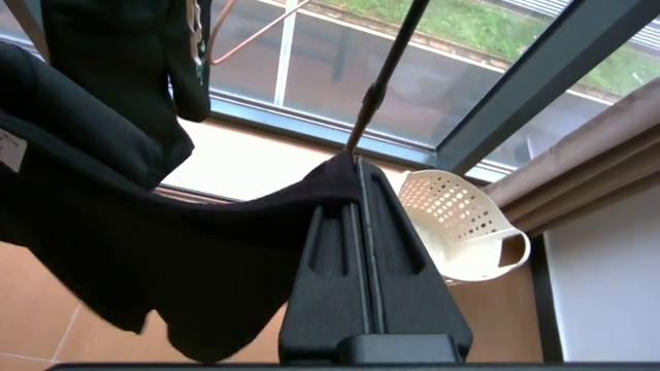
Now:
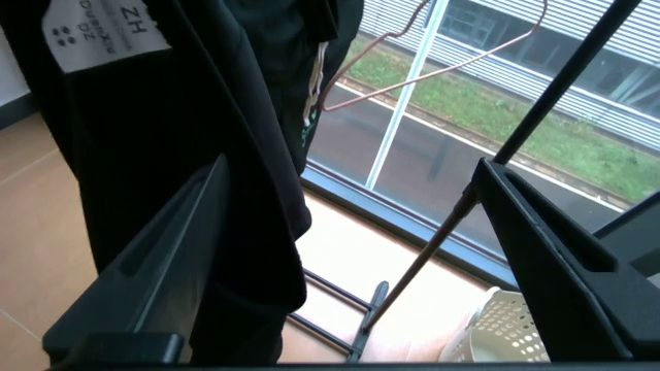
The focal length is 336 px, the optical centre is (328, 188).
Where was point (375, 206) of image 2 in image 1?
[289, 122]
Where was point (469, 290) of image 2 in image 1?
[391, 175]
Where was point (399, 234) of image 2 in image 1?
[321, 140]
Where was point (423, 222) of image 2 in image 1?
[337, 126]
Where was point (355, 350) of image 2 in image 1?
hidden
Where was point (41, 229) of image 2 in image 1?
out of view
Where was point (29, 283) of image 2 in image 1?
out of view
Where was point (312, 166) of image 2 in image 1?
[219, 91]
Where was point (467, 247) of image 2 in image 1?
[384, 138]
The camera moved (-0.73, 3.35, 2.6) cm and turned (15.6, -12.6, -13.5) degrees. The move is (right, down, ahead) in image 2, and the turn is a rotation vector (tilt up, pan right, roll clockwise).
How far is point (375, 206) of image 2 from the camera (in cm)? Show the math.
Same point in image 1: (289, 122)
Lens distortion: small
With the camera's turn undone = (289, 122) rotated by (-15.6, 12.6, 13.5) degrees = (369, 215)
Parallax in y = 215 − 206 = 9 px, too small to triangulate
Depth ≈ 155.5 cm
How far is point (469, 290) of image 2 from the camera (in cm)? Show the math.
Same point in image 1: (391, 175)
Lens distortion: small
With the camera's turn undone = (391, 175) rotated by (-15.6, 12.6, 13.5) degrees = (466, 296)
Parallax in y = 296 − 290 = 6 px, too small to triangulate
Depth ≈ 142.5 cm
